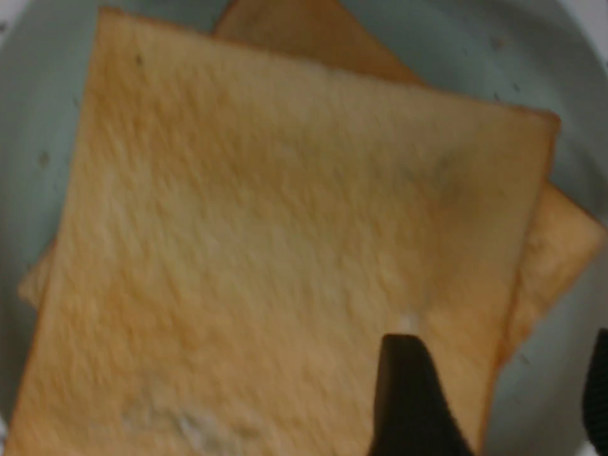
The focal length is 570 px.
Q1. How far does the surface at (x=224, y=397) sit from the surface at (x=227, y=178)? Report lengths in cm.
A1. About 5.6 cm.

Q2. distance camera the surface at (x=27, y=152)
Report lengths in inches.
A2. Its depth is about 6.6 in.

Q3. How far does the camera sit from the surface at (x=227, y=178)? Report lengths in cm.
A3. I'd say 14.5 cm.

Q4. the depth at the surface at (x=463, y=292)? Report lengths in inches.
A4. Looks like 5.8 in.

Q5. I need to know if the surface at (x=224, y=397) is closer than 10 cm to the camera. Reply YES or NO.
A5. NO.

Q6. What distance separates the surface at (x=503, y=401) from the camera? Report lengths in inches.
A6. About 7.0 in.

